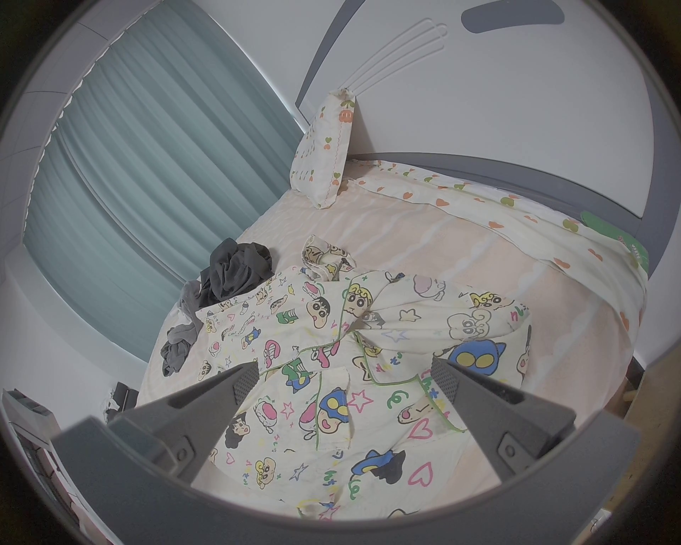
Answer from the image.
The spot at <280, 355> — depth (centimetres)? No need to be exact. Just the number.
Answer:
27
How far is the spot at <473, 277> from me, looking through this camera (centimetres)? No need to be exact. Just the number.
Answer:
19
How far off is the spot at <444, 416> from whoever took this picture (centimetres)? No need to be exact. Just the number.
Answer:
11
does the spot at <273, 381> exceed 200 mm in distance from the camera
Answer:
Yes
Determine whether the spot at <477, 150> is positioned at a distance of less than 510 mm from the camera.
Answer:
Yes
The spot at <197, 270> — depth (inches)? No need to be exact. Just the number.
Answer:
56
